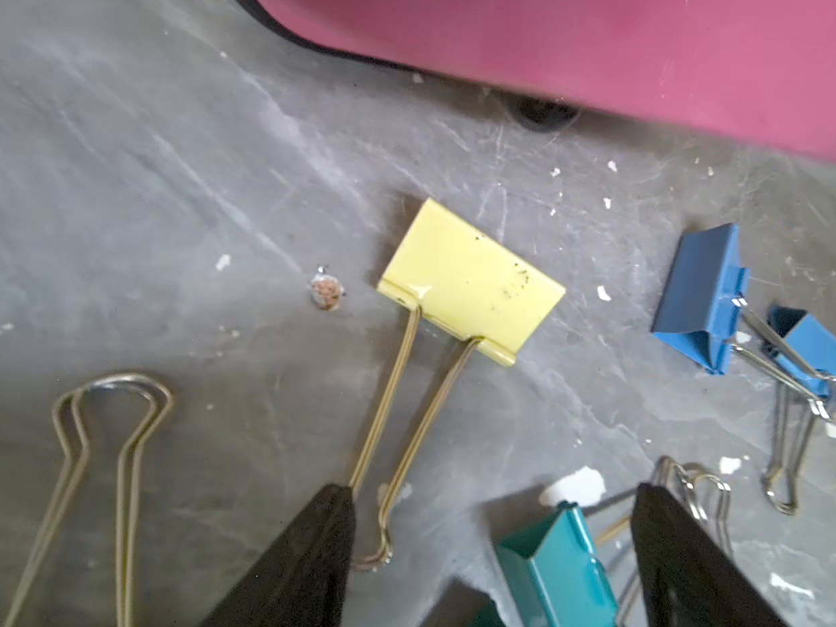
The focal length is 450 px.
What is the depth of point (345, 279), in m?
0.141
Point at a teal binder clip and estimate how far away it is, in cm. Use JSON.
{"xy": [552, 568], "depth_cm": 13.1}
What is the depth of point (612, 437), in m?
0.169
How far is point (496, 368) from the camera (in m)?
0.157
